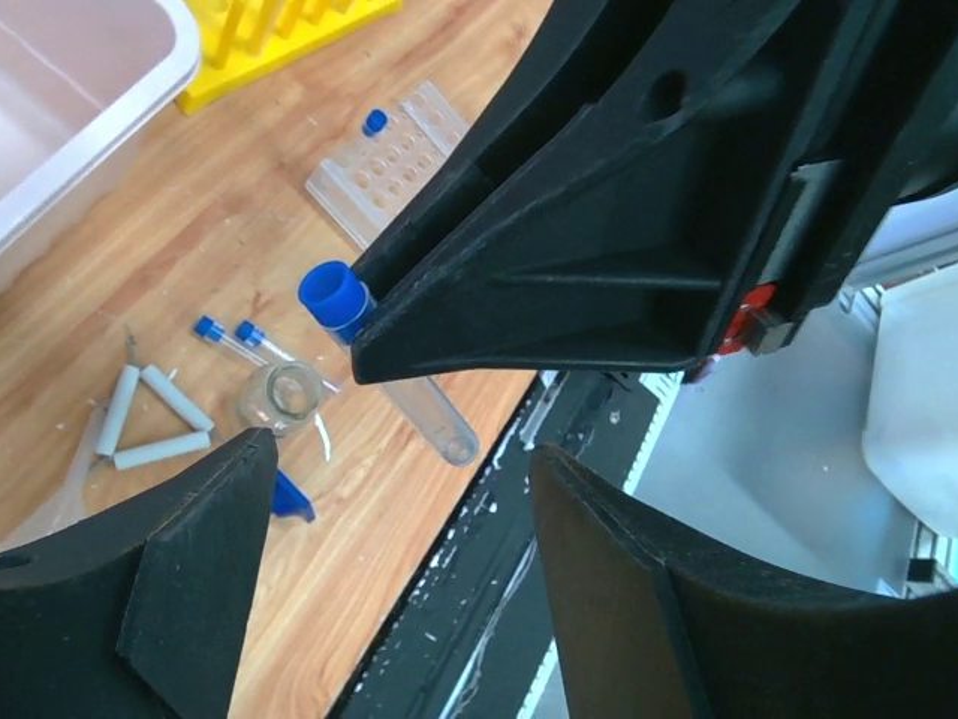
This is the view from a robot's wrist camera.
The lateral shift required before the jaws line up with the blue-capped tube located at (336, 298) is 1.3cm to the left.
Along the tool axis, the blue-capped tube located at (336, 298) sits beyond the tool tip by 1.5cm.
